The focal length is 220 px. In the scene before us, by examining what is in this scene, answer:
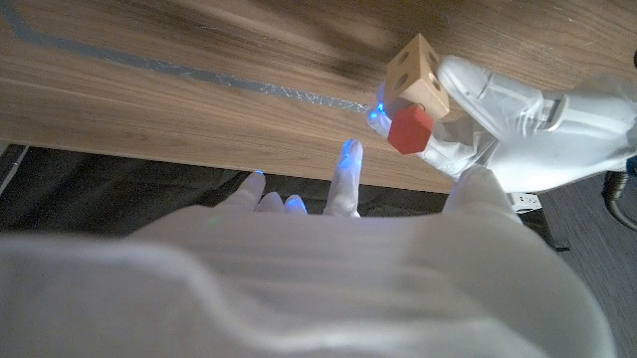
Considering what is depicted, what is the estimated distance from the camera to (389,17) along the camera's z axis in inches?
9.79

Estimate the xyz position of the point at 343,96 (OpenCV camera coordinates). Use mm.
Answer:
(34, -130, 346)

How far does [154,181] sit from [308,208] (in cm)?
33.8

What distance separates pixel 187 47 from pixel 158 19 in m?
0.033

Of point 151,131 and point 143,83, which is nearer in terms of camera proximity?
point 143,83

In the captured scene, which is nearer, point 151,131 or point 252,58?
point 252,58

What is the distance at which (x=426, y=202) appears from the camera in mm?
698

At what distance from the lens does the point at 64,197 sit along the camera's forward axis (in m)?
0.416

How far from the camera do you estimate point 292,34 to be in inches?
10.23

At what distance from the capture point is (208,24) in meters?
0.246

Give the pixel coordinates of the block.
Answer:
[418, 74]

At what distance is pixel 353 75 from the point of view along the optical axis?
313 millimetres

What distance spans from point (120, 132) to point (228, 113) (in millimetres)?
206

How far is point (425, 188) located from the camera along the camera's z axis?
0.683 meters

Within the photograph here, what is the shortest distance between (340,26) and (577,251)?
2083 mm

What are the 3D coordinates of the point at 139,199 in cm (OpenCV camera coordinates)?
(-37.6, 2.5, 45.7)

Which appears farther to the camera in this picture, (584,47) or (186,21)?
(584,47)

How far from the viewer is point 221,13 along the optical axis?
23.7 cm
